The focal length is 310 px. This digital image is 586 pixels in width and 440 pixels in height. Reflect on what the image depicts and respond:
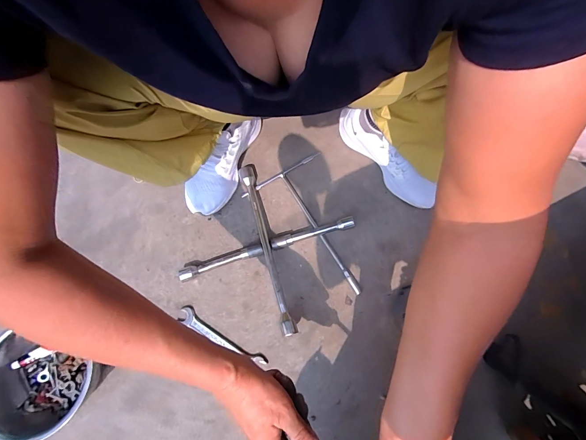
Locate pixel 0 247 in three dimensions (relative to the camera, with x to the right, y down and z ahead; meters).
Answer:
(-0.199, 0.019, 0.208)

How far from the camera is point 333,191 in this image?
0.643 m

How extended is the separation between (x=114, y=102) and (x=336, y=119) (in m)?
0.468

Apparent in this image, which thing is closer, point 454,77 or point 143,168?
point 454,77

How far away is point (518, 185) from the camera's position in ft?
0.706

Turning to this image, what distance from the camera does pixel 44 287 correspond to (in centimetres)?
22.8

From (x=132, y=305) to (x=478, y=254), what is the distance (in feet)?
1.033

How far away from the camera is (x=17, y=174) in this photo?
0.195 m

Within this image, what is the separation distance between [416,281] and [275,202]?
37.8 centimetres

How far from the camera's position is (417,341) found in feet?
0.947

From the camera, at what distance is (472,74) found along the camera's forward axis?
0.194 metres

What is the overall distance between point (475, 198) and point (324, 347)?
0.401m

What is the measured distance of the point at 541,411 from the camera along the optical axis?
49.7 cm

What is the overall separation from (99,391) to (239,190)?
0.436 metres

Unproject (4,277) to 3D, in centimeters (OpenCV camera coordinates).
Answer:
(-20.0, 4.0, 21.3)

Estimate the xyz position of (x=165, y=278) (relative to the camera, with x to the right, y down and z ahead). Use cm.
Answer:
(-24.5, 11.3, 58.9)

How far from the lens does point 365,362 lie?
0.532 metres

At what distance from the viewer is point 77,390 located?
0.497 meters

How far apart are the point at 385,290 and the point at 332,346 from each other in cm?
14.1

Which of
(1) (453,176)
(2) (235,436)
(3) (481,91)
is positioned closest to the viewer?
(3) (481,91)

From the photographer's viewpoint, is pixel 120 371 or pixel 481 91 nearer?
pixel 481 91

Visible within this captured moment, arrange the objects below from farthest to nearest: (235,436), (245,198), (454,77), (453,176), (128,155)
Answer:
(245,198) > (235,436) > (128,155) > (453,176) > (454,77)

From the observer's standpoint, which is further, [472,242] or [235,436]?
[235,436]
